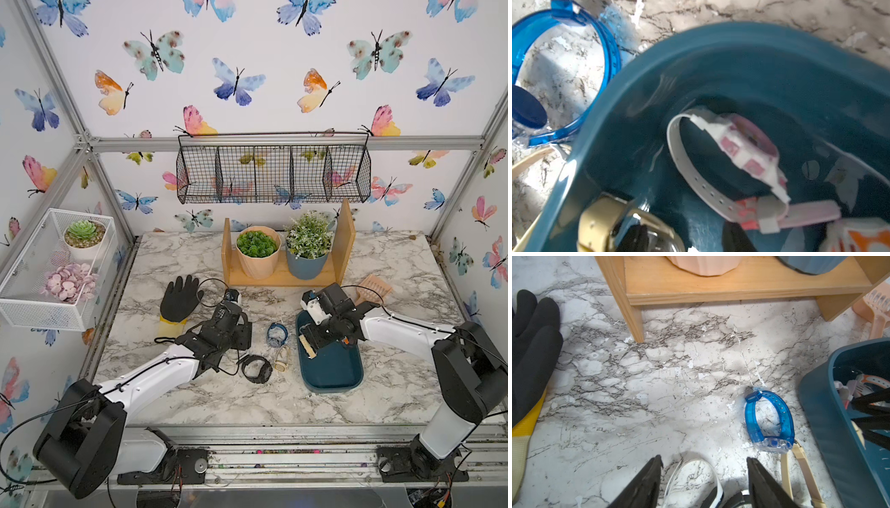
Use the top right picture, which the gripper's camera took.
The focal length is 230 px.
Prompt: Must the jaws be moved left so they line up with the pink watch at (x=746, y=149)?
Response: no

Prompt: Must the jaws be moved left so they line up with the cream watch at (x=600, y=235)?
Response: yes

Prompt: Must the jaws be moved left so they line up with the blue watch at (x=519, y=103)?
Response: yes

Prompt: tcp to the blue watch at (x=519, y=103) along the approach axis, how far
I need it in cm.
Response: approx. 5.1cm

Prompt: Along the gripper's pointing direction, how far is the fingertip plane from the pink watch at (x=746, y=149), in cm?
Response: approx. 1.6cm

